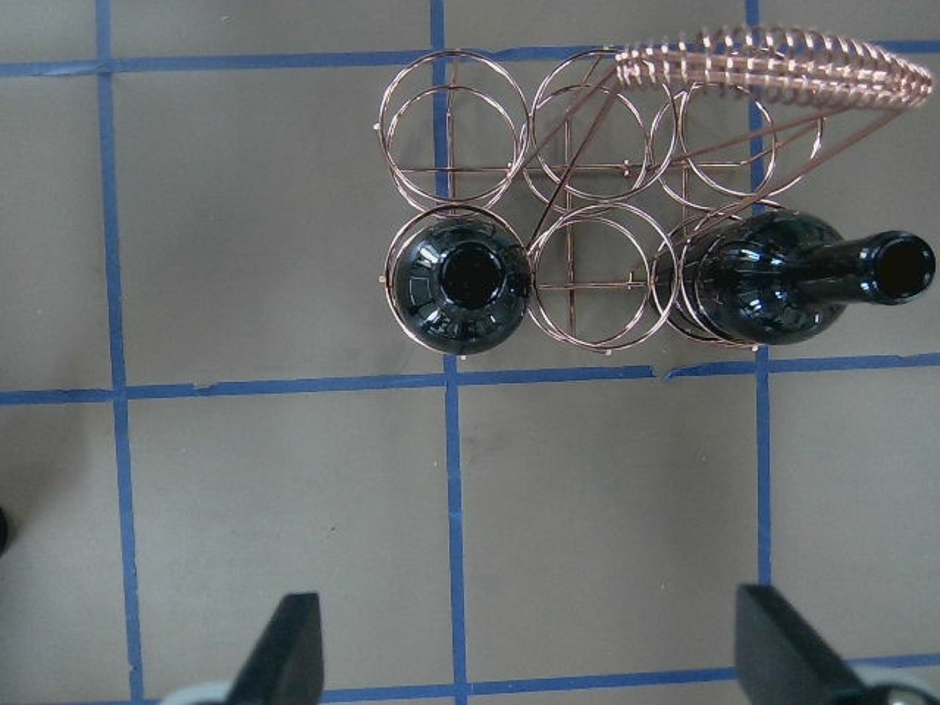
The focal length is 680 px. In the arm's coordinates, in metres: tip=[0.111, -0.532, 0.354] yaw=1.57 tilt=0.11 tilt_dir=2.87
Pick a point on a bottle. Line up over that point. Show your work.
Bottle: at (768, 278)
Spot straight below the gripper: (477, 435)
Offset right in the picture ≈ 0.143 m
Offset up in the picture ≈ 0.096 m
Picture right, in the arm's axes = (cos(yaw), sin(yaw)) = (cos(1.57), sin(1.57)) = (0.001, 1.000)
Picture up, in the arm's axes = (-sin(yaw), cos(yaw)) = (-1.000, 0.001)
Move = offset right × picture right + offset up × picture up = 0.143 × (0.001, 1.000) + 0.096 × (-1.000, 0.001) = (-0.096, 0.143) m
Goal = tip + move = (0.111, -0.532) + (-0.096, 0.143) = (0.015, -0.389) m
Length of the move = √((-0.096)² + 0.143²) = 0.172 m
Lined up before the move (within 0.02 m)? 0.172 ≥ 0.02, so no
